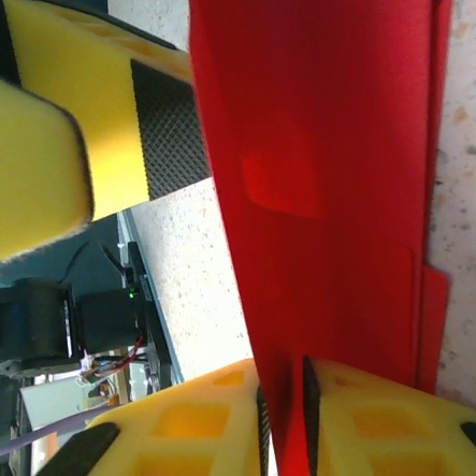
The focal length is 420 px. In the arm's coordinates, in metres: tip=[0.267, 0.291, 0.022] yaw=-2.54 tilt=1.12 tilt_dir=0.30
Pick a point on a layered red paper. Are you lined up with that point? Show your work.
Layered red paper: pixel (319, 56)
Going straight down, the gripper lands at: (288, 378)
Offset right in the image ≈ 0.005 m
Offset up in the image ≈ 0.067 m
Image right, in the arm's axes = (cos(yaw), sin(yaw)) = (cos(-2.54), sin(-2.54)) = (-0.824, -0.566)
Image up, in the arm's axes = (-sin(yaw), cos(yaw)) = (0.566, -0.824)
Move = offset right × image right + offset up × image up = 0.005 × (-0.824, -0.566) + 0.067 × (0.566, -0.824) = (0.034, -0.058) m
New position = tip + move = (0.267, 0.291) + (0.034, -0.058) = (0.301, 0.233) m
Length of the move = √(0.034² + (-0.058)²) = 0.067 m
Lined up (within 0.02 m)? 0.067 ≥ 0.02, so no
